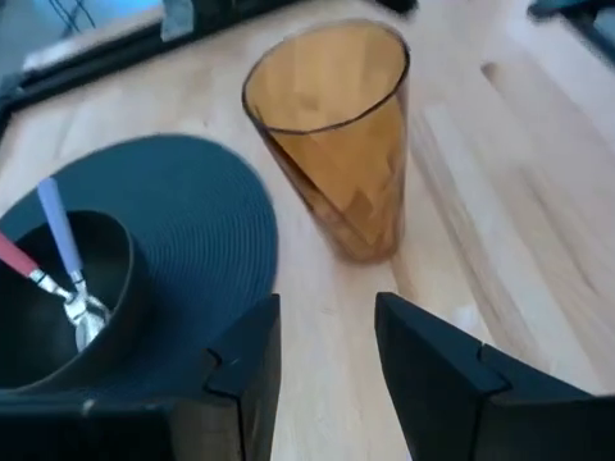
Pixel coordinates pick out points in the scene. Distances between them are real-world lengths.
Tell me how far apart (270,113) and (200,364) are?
0.187 meters

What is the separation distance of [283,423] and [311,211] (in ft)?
0.457

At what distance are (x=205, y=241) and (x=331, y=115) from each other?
0.173 m

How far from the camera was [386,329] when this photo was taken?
98mm

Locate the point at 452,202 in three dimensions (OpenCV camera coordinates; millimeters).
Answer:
(113, -22, 331)

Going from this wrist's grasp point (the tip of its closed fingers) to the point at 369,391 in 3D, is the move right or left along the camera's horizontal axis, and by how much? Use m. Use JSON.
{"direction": "right", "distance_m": 0.035}

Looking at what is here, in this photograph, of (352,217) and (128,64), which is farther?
(128,64)

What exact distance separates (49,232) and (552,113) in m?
0.429

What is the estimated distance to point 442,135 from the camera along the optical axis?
0.372m

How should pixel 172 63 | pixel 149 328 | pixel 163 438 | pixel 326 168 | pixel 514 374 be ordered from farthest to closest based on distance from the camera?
pixel 172 63 > pixel 149 328 > pixel 326 168 > pixel 514 374 > pixel 163 438

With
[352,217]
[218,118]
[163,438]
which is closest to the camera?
[163,438]

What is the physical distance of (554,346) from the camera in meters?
0.256

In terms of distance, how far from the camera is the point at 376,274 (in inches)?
12.32

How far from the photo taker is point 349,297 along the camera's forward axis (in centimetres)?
30.8

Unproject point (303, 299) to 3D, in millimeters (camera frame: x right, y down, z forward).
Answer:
(-4, 52, 317)

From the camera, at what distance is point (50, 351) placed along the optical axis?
0.319 m

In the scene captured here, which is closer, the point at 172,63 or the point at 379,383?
the point at 379,383

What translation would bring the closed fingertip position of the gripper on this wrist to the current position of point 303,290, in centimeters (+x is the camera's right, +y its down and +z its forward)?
(-0.8, 2.6, 21.1)

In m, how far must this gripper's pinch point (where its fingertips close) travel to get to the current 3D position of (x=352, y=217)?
0.154

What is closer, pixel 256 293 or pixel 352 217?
pixel 352 217

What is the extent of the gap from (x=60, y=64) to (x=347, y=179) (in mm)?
615

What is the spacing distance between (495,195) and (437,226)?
50 millimetres

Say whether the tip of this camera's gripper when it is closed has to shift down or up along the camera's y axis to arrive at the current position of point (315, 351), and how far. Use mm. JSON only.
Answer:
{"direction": "down", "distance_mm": 65}

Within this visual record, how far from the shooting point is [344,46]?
0.238 metres

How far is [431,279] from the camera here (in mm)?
299

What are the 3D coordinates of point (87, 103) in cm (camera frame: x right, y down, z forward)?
(-31.1, -18.1, 57.1)

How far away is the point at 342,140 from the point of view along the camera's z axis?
204 millimetres
